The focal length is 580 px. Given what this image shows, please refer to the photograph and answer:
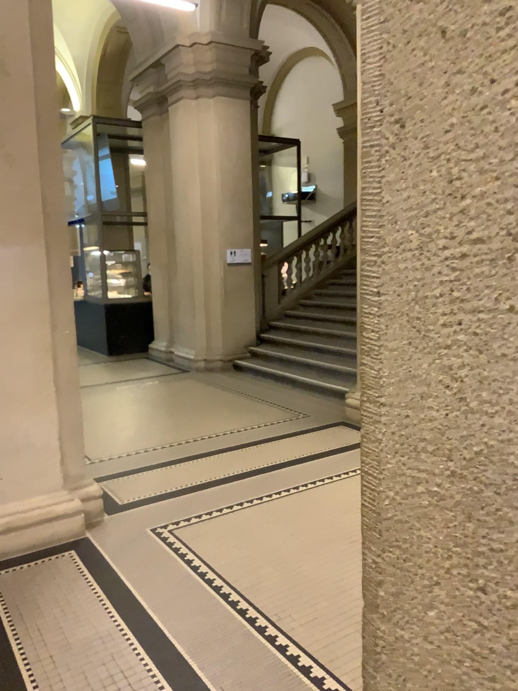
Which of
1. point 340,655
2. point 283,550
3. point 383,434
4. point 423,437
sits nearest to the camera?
point 423,437

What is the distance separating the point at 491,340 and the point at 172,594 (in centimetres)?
287

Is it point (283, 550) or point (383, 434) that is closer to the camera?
point (383, 434)

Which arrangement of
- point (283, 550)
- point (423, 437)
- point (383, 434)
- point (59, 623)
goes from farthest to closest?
point (283, 550) → point (59, 623) → point (383, 434) → point (423, 437)

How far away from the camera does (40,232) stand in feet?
10.7

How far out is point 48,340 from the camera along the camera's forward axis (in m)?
3.42

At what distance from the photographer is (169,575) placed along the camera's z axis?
3012mm

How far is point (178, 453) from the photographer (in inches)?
189

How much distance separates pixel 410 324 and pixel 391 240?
0.06 m

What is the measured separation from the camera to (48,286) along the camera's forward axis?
3.36 m

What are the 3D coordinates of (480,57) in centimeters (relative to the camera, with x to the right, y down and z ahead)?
(12, -15, 31)

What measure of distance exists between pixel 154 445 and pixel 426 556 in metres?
4.78

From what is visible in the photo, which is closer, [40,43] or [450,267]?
[450,267]

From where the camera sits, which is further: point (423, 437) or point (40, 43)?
point (40, 43)

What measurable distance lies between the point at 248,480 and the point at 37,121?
9.03 feet

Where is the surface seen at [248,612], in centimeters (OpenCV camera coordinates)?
(-4, 127, 266)

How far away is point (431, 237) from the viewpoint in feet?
1.14

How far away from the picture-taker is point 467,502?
1.13 ft

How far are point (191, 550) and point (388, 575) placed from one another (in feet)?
10.1

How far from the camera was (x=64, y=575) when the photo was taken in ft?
9.98

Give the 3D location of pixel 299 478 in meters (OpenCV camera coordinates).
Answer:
(0.31, 1.04, 4.30)

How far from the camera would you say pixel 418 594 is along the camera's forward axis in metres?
0.39

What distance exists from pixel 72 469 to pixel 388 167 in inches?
142
